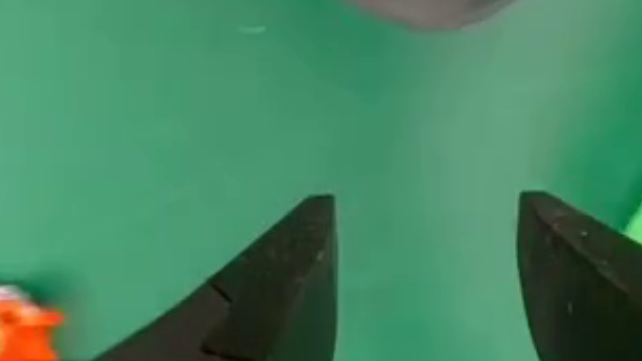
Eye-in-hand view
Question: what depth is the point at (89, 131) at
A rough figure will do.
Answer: about 9 in

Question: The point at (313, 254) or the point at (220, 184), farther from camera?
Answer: the point at (220, 184)

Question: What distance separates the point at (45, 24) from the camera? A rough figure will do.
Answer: about 8 in

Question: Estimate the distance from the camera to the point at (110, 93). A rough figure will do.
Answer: about 9 in

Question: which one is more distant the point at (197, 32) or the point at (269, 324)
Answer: the point at (197, 32)

